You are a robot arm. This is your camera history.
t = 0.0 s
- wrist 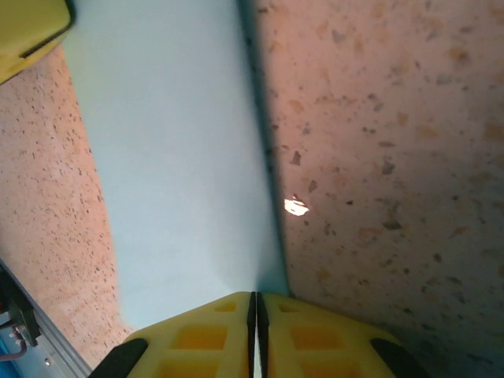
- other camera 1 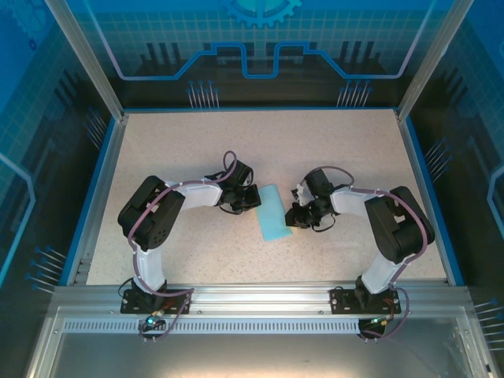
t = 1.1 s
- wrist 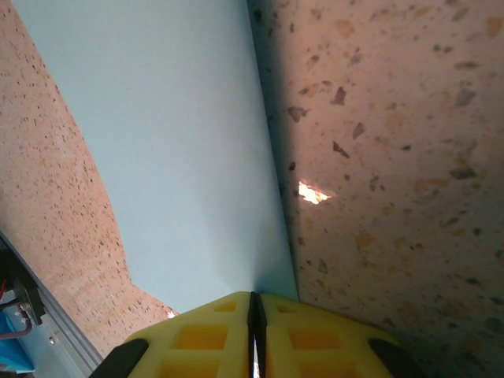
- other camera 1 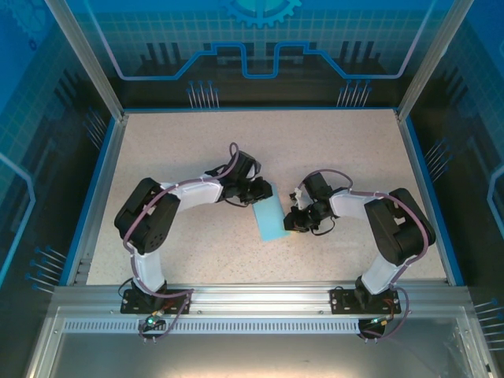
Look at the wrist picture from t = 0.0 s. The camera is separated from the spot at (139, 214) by 125 mm.
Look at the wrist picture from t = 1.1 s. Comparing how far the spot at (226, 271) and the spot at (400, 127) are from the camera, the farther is the spot at (226, 271).
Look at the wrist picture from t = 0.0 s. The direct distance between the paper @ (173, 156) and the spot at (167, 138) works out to 6 mm.
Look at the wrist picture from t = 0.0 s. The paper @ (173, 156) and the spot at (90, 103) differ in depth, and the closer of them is the paper @ (173, 156).
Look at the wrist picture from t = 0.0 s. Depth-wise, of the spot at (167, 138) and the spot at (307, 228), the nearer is the spot at (307, 228).
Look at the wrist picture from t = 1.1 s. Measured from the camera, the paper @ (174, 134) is 92 mm away.
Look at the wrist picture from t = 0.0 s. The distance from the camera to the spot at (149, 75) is 94 mm.
